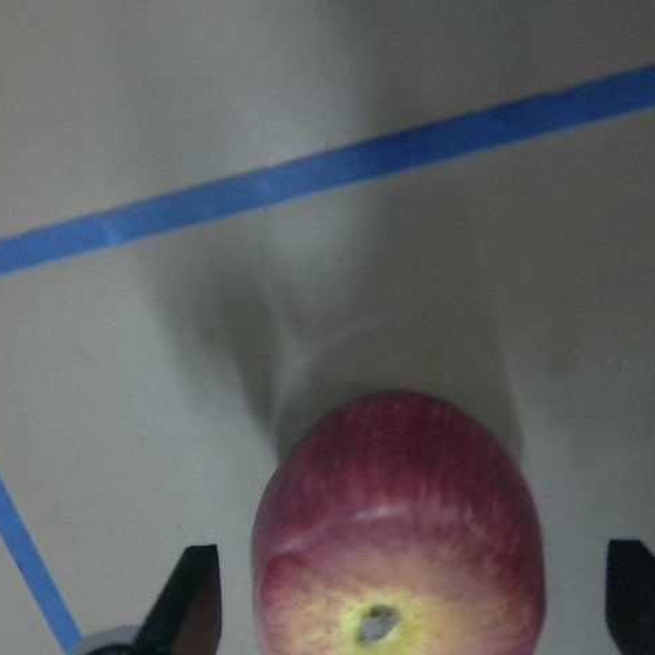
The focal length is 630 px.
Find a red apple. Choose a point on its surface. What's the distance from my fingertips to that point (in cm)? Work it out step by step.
Where the fingertips would meet: pixel (408, 557), depth ~ 16.0 cm
Red apple: pixel (397, 538), depth ~ 14.4 cm
Ahead = object depth - fingertip depth = 14.4 - 16.0 = -1.6 cm
Right of the fingertips ~ -0.4 cm
Down from the fingertips ~ -1.0 cm
Straight-line distance = sqrt(ahead**2 + right**2 + down**2) = sqrt((-1.6)**2 + (-0.4)**2 + (-1.0)**2) = 1.9 cm
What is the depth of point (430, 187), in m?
0.166
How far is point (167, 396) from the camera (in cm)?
18.9
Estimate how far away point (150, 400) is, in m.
0.189
